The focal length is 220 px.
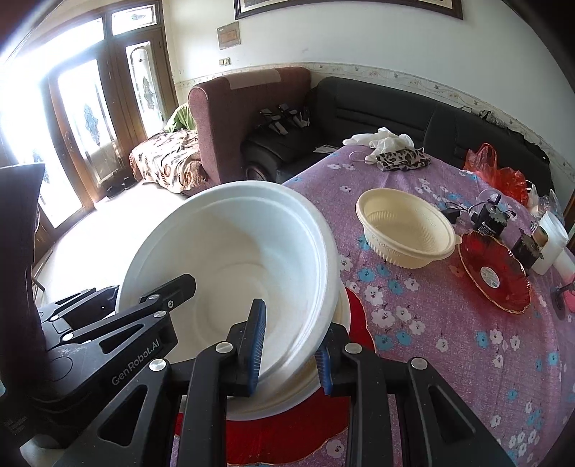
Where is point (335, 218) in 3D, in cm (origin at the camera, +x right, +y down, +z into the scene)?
(7.7, -4.4, 32.3)

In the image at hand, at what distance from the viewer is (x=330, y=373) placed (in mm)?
68

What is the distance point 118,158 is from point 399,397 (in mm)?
3268

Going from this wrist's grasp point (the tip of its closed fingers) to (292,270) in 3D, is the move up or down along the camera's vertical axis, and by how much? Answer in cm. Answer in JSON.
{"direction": "up", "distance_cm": 2.1}

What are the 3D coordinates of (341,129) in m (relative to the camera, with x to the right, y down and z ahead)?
(0.385, -0.789, 1.289)

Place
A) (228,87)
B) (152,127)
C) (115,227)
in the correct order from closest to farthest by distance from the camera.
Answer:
1. (228,87)
2. (115,227)
3. (152,127)

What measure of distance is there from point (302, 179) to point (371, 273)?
221 mm

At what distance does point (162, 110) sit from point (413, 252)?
11.002ft

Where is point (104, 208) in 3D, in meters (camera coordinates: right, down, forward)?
(-2.027, -0.443, 1.849)

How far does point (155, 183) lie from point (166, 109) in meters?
1.307

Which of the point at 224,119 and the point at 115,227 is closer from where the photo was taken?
the point at 224,119

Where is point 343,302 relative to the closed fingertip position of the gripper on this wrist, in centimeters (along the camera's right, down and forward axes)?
(3.7, -0.2, 0.6)

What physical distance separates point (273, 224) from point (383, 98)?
145.3cm

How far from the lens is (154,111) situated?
7.161 feet

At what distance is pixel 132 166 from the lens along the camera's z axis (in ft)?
6.425

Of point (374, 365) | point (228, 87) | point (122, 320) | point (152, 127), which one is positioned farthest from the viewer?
point (152, 127)

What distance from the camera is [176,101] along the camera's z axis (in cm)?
234.5

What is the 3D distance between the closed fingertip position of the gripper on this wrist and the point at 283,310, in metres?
0.020

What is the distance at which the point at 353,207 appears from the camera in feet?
1.122

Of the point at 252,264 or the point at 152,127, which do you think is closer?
the point at 252,264

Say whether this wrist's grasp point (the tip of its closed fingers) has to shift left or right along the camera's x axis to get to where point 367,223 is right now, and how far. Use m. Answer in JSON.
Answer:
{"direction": "right", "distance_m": 0.094}

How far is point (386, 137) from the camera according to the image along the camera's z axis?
1.536 ft

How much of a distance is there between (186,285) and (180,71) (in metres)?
3.310

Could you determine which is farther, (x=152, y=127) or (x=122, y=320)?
(x=152, y=127)

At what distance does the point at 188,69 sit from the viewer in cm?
194.2

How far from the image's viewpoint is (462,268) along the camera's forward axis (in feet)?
0.812

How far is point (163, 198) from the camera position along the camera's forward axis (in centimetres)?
178.7
